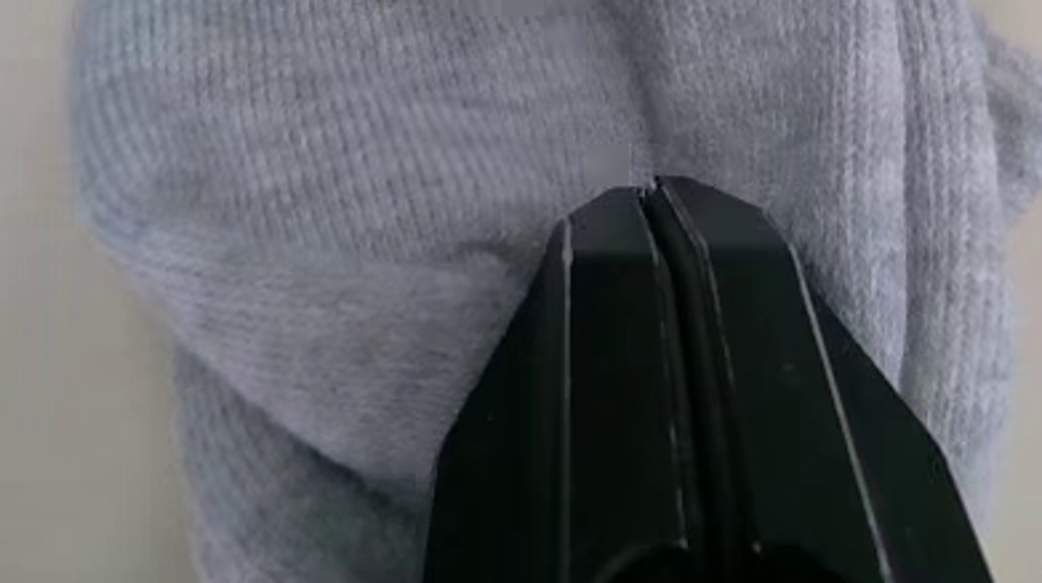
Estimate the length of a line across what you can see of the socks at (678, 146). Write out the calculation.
True span ≈ 8.1 cm
Edges: (174, 361), (981, 18)
Span in pixels = √((981 - 174)² + (361 - 18)²) = 877 px
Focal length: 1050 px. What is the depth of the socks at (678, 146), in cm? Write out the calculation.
Depth = focal length · true span / span in pixels = 1050 · 8.1 / 877 = 9.7 cm
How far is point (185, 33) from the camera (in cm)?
9.9
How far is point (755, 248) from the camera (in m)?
0.073
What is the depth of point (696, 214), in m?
0.079
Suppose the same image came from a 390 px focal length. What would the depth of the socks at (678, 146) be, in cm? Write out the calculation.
Depth = focal length · true span / span in pixels = 390 · 8.1 / 877 = 3.6 cm
